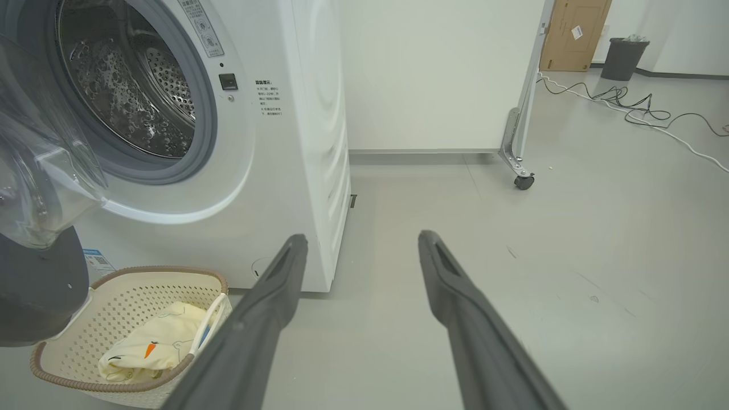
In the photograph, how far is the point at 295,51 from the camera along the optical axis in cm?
36.0

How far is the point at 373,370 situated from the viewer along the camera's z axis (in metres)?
0.499

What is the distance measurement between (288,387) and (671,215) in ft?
3.648

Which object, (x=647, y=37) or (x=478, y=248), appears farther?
(x=647, y=37)

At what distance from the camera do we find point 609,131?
1278 mm

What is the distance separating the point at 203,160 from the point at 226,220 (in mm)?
110

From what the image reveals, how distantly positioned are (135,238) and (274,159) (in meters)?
0.374

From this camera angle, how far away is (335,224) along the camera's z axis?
2.163 ft

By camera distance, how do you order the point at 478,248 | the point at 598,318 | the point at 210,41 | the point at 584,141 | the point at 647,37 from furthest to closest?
1. the point at 647,37
2. the point at 584,141
3. the point at 478,248
4. the point at 598,318
5. the point at 210,41

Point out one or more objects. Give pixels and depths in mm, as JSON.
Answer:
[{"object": "basket", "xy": [114, 295], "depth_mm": 534}]

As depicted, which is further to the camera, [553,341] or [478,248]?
[478,248]

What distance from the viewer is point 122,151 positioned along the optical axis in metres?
0.494

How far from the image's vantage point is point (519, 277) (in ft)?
2.140

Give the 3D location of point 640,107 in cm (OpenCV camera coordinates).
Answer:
(153.9, -54.9, 151.8)

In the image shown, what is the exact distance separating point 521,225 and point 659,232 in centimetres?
36.2

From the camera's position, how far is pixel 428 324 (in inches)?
22.17

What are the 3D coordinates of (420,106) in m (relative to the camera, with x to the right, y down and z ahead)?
(0.191, -0.332, 0.950)

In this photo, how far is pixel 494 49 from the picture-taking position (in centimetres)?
85.2
